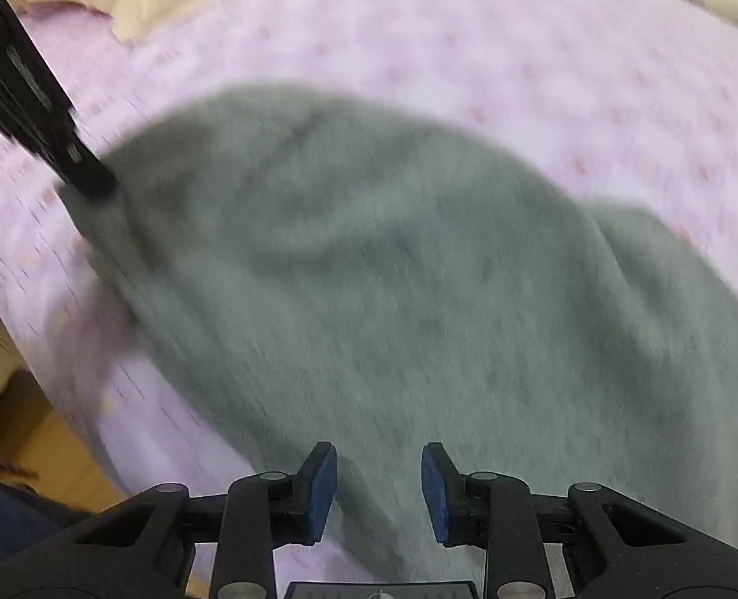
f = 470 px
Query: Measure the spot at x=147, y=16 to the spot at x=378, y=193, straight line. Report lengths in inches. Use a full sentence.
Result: The direct distance between the spot at x=147, y=16 and the spot at x=378, y=193 works out to 16.9 in.
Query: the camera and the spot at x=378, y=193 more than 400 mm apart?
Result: no
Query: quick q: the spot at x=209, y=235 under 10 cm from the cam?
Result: no
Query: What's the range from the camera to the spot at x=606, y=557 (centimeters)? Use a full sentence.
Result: The estimated depth of the spot at x=606, y=557 from the camera is 5.8 cm.
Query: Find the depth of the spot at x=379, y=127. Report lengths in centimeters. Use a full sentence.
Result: Measured from the camera, the spot at x=379, y=127 is 26.3 cm away.
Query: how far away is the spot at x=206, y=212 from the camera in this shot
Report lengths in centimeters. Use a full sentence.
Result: The spot at x=206, y=212 has a depth from the camera of 24.6 cm.
